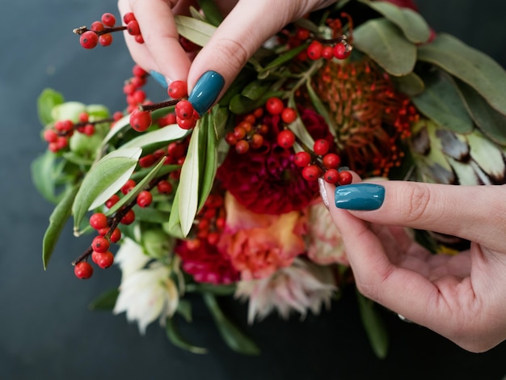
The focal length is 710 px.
Question: Can you estimate how far the berry cluster at x=106, y=31 is from the eucalyptus leaf at x=190, y=182? Use a full sentence.
Answer: The distance separating the eucalyptus leaf at x=190, y=182 and the berry cluster at x=106, y=31 is roughly 6.4 cm.

Question: For the spiky protea flower at x=365, y=114 and the eucalyptus leaf at x=190, y=182, which is farther from the camera? Use a full sentence.
Answer: Checking the spiky protea flower at x=365, y=114 against the eucalyptus leaf at x=190, y=182, the farther from the camera turns out to be the spiky protea flower.

Question: Let's figure out how wide the orange flower at x=260, y=239 is. Use a full sentence.
Answer: Side to side, the width of the orange flower at x=260, y=239 is about 3.7 cm.

Question: Estimate, in the real 3D scene, the distance from the spiky protea flower at x=365, y=114 to the white flower at x=288, y=290. Use a full sentence.
Answer: The estimated distance from the white flower at x=288, y=290 to the spiky protea flower at x=365, y=114 is 10.5 cm.

Question: Now determine: the white flower at x=288, y=290 or the berry cluster at x=106, y=31, which is farther from the camera? Use a full sentence.
Answer: Measured from the camera, the farther of the white flower at x=288, y=290 and the berry cluster at x=106, y=31 is the white flower.

Question: Give me the longest visible dimension of the white flower at x=288, y=290. Use a full sentence.
Answer: At full length, the white flower at x=288, y=290 measures close to 5.1 cm.

Question: How long would the eucalyptus leaf at x=190, y=182 be if I held it up to a ruler? Use a full sentence.
Answer: The actual length of the eucalyptus leaf at x=190, y=182 is close to 4.3 cm.

